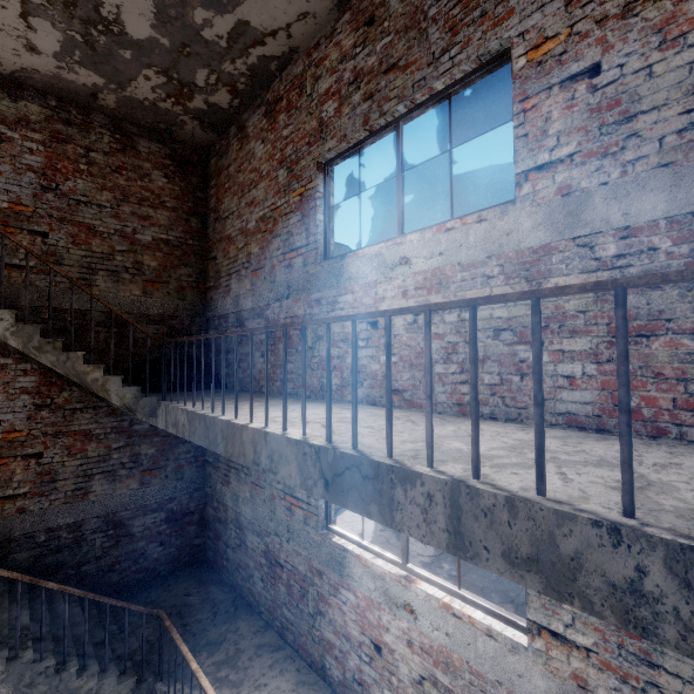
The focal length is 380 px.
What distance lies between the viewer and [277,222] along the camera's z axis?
5.71 metres

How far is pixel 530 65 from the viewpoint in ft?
9.79

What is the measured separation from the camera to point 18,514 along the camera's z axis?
5.63 metres

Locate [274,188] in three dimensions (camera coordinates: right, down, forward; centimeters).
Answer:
(-113, -247, 578)

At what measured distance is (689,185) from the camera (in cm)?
229

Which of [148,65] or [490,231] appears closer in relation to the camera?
[490,231]

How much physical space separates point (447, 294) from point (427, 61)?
2361 millimetres

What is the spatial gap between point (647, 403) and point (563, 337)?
25.6 inches

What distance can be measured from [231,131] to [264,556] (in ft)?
24.3

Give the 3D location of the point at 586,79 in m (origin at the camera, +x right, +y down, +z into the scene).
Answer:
(1.71, -1.92, 2.70)

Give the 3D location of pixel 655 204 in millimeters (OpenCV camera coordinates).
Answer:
(1956, -905, 2410)

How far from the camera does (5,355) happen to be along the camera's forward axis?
5564mm

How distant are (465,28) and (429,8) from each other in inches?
23.8

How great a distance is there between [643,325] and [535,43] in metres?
2.34

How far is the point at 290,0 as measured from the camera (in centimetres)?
452

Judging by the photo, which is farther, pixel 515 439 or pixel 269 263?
pixel 269 263

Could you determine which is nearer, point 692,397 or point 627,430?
point 627,430

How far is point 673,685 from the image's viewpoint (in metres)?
2.33

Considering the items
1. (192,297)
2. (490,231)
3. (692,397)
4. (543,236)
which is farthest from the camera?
(192,297)

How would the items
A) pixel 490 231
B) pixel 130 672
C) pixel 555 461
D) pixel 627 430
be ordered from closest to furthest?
pixel 627 430 < pixel 555 461 < pixel 490 231 < pixel 130 672

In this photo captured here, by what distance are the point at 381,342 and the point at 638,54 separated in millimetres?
2917

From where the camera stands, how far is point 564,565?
132 cm

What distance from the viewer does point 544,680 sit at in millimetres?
2857
